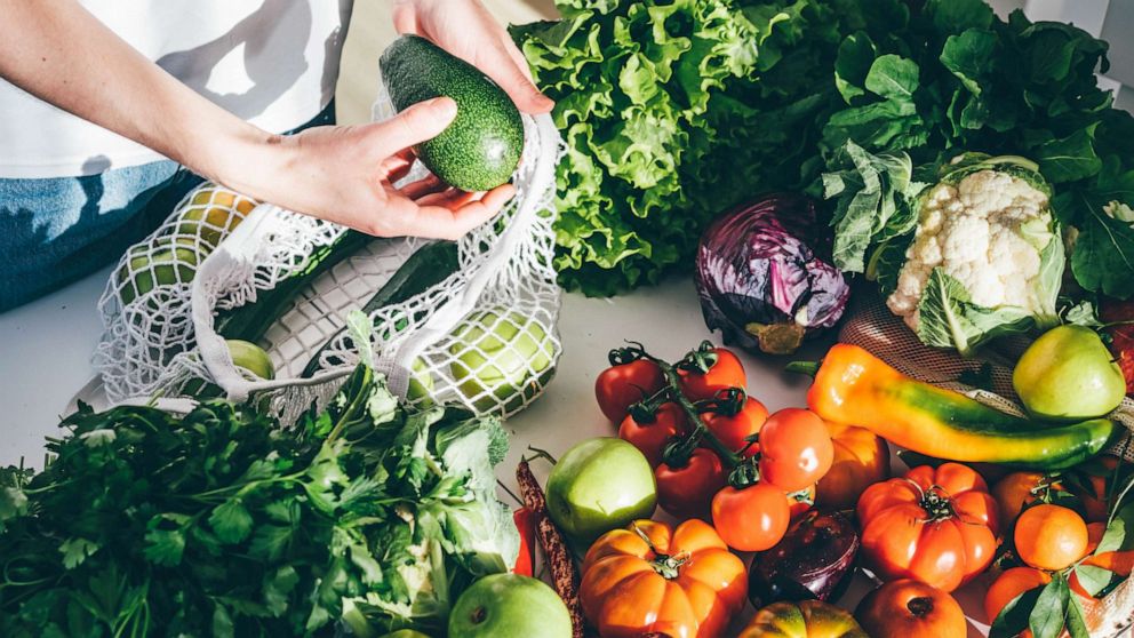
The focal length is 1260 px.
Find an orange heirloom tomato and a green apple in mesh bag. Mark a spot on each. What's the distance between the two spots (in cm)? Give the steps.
Orange heirloom tomato: pixel (929, 526), depth ≈ 83.5 cm
Green apple in mesh bag: pixel (500, 359), depth ≈ 91.6 cm
Gap in the image plane ≈ 30.8 cm
Depth gap = 91.6 − 83.5 = 8.1 cm
Straight-line distance = √(gap in the image plane² + depth gap²) = √(30.8² + 8.1²) = 31.8 cm
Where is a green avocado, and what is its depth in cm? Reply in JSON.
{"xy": [473, 122], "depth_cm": 86.7}
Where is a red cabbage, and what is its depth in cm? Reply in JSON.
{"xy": [769, 274], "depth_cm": 97.1}
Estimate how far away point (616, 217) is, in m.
1.021
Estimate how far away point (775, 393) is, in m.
1.004
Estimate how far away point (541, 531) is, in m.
0.866
